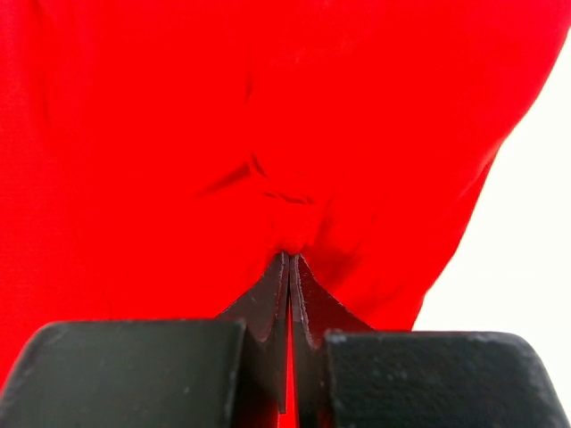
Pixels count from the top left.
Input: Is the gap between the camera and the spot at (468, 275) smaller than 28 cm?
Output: Yes
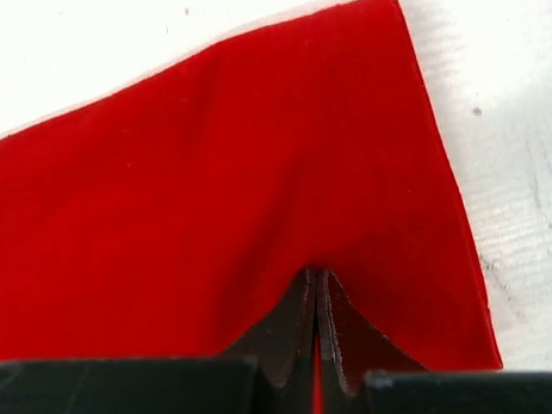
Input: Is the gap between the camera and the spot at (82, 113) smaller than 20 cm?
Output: Yes
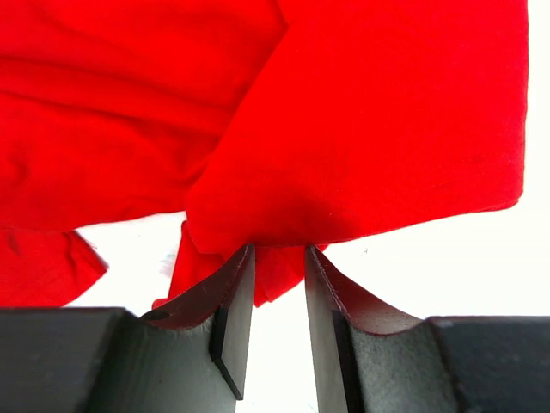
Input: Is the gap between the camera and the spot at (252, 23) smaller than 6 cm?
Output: No
